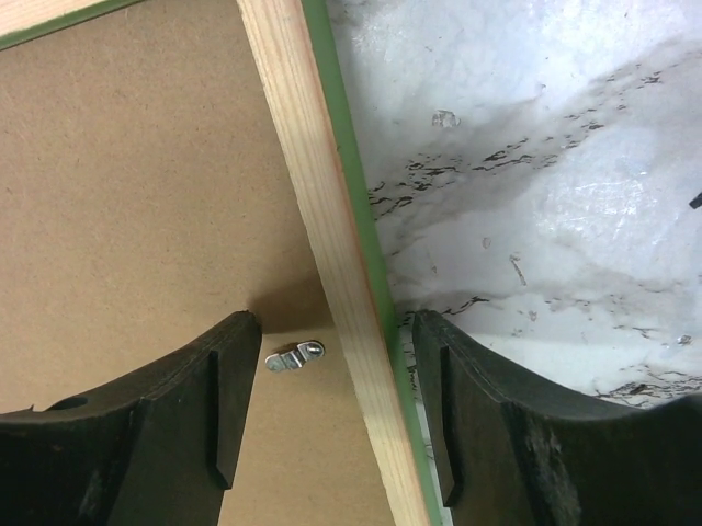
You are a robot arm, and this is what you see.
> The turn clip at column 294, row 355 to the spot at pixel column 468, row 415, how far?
About 8.6cm
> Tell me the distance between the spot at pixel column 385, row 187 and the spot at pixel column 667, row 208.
About 7.8cm
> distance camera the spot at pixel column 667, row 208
About 11.6cm
